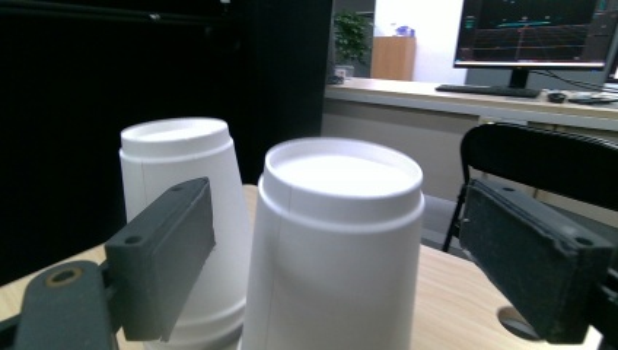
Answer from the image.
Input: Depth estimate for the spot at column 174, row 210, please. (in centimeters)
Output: 7.9
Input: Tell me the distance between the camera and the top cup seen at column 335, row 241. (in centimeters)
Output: 10.2
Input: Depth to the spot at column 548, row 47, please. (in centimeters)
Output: 137.7
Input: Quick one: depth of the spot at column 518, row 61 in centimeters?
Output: 145.8
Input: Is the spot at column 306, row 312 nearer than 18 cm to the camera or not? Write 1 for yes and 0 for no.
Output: 1
